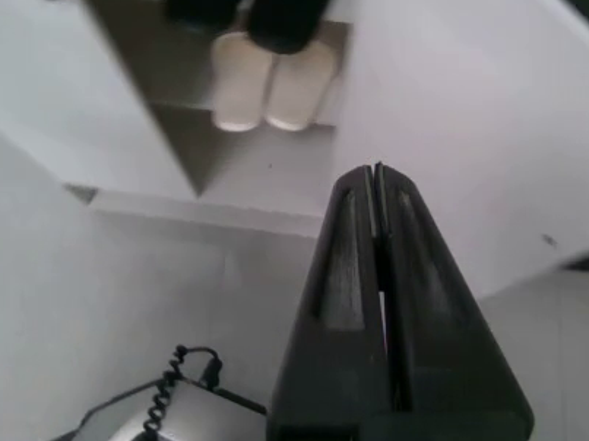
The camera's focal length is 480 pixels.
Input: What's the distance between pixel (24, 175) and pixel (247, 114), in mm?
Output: around 672mm
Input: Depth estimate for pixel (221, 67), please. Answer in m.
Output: around 0.744m
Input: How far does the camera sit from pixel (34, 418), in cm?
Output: around 101.0cm
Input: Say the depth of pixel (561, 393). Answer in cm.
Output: around 97.2cm
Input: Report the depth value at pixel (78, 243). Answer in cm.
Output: around 108.2cm
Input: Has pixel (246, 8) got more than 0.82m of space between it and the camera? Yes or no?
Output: no
